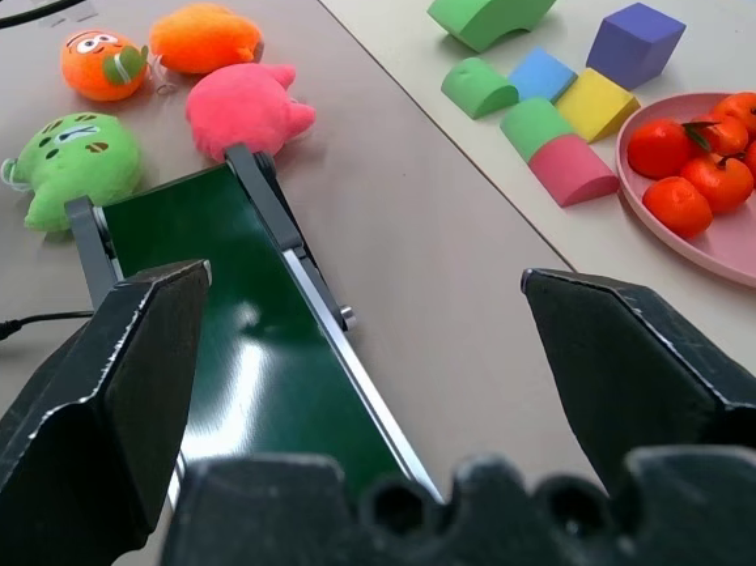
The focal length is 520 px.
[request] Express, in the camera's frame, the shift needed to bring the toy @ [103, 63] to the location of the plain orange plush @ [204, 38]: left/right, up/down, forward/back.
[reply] Right 7.8 centimeters, then up 3.1 centimeters, then forward 2.6 centimeters
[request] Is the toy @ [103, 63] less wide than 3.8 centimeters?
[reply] No
